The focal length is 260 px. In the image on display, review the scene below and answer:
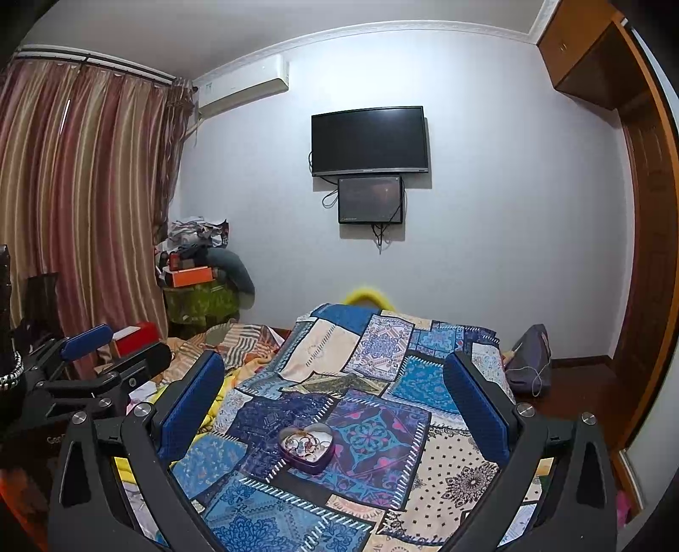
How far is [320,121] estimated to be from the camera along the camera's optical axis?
1465 millimetres

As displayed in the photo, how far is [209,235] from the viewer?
1703 mm

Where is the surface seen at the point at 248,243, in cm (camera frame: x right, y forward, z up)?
(-62.0, 189.1, 27.7)

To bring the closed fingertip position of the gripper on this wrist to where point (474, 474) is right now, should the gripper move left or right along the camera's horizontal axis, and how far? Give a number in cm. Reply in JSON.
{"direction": "right", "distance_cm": 23.3}

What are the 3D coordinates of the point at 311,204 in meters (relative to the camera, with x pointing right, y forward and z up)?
(-0.130, 1.679, 0.500)

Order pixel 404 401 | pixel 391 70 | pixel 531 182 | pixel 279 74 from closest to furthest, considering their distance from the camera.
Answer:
pixel 404 401
pixel 531 182
pixel 391 70
pixel 279 74

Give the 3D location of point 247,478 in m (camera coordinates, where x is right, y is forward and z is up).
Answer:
(-0.139, 0.326, -0.328)

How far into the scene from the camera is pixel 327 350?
2.723ft

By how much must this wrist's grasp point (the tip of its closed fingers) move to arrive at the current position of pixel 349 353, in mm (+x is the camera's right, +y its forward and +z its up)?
(61, 706, -201)

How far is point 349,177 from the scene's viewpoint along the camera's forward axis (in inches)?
58.88

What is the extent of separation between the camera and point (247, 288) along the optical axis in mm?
1888

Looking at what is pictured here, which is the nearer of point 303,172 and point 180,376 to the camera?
point 180,376

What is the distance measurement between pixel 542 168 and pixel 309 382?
5.779ft

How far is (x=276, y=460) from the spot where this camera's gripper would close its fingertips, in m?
0.37

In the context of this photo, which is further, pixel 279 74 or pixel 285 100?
pixel 285 100

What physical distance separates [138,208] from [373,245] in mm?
1747

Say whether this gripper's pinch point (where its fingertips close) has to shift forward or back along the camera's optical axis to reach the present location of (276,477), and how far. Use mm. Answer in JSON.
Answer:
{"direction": "forward", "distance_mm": 196}

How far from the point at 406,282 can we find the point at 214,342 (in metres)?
1.16

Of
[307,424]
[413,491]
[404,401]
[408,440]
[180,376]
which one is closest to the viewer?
[413,491]

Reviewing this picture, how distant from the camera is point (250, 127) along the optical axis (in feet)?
5.58

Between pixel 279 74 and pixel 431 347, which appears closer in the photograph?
pixel 431 347

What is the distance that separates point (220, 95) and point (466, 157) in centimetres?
188.0

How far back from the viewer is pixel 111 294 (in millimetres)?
1362

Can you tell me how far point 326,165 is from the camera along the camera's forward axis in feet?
4.98

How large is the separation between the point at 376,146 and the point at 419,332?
1106 mm

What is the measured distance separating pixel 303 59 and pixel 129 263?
6.532ft

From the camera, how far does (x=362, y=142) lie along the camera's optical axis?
141.7 centimetres
